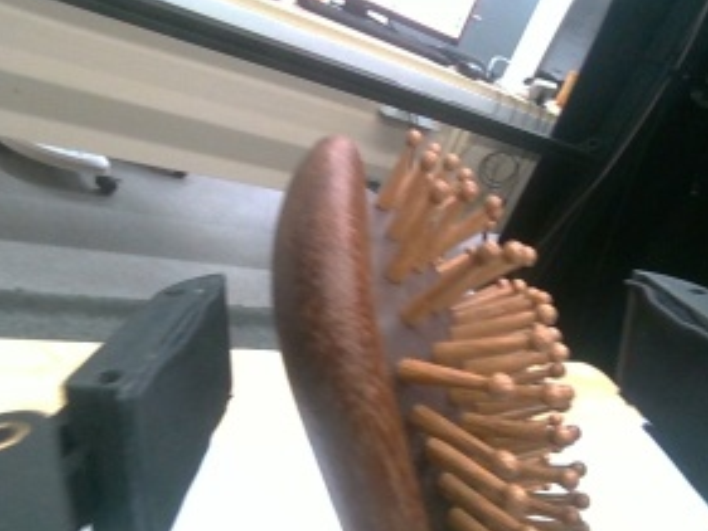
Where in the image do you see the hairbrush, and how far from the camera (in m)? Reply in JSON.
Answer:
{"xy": [364, 388], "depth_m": 0.062}

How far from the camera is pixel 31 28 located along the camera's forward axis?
104.9 centimetres

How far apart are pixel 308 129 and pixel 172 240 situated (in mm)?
576

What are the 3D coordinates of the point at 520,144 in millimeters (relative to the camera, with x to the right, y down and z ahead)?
(357, -259, 1163)

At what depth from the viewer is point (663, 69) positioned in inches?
45.59

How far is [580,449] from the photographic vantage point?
40.3 cm

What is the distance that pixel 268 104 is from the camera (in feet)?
4.186

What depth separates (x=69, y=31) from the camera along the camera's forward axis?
42.05 inches

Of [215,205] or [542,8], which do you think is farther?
[542,8]

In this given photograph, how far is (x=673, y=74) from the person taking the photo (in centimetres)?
115.1

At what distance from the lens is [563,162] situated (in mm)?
1242

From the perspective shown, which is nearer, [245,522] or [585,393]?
[245,522]

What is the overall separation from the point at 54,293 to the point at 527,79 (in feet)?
4.527

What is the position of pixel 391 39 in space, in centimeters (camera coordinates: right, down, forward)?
(10.1, -59.8, 144.5)

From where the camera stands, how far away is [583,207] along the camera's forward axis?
1.256m

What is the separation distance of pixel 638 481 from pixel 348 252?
421mm

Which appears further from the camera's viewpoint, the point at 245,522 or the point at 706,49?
the point at 706,49

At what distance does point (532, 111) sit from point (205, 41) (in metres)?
0.936
